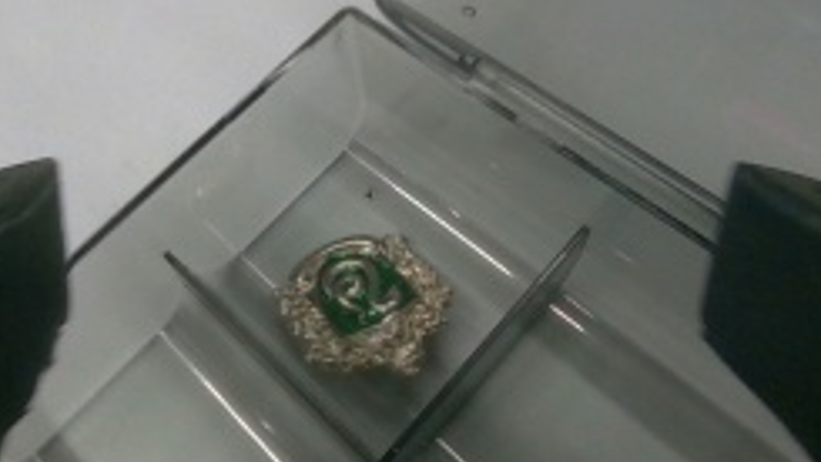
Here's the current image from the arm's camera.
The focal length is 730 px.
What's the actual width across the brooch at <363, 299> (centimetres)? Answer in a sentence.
A gripper closing on the brooch at <363, 299> needs an opening of about 3.6 cm.
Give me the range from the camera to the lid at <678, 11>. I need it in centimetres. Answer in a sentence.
From where the picture was taken, the lid at <678, 11> is about 18.8 cm away.
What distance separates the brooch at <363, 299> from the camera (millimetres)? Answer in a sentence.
From the viewpoint of this photo, the brooch at <363, 299> is 150 mm away.
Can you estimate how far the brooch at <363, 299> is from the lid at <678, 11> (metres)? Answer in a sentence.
distance from the lid at <678, 11> to the brooch at <363, 299> is roughly 0.114 m
